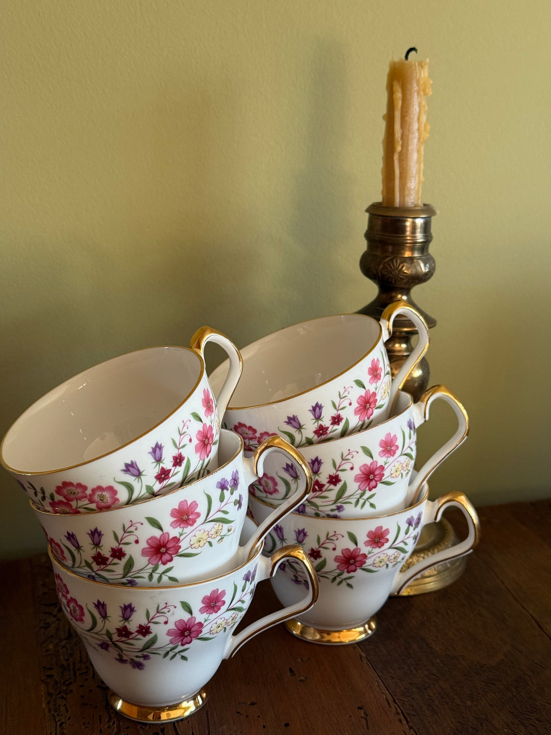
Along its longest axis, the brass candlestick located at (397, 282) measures 18.0 cm.
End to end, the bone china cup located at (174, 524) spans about 9.9 cm.
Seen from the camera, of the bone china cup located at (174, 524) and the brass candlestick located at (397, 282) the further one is the brass candlestick.
